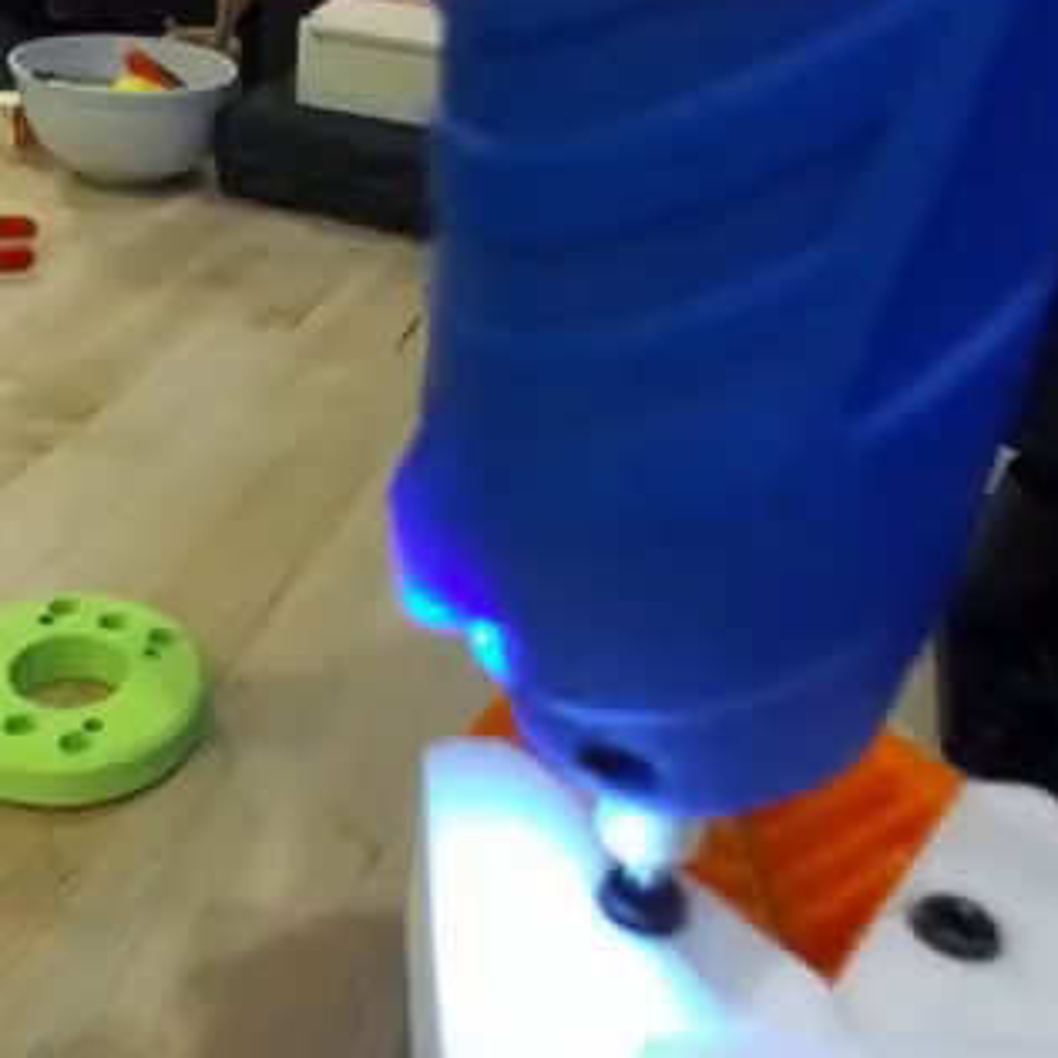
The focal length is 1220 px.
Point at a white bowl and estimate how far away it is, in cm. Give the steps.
Location: (125, 105)
Edge pixels: (25, 109), (219, 109)
Size in the image = 219 - 25 = 194 px
True size ≈ 12.6 cm
Distance = focal length * true size / size in the image = 1220 * 12.6 / 194 = 79.2 cm
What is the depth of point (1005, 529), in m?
0.465
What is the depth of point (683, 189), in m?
0.090
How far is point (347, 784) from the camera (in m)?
0.395
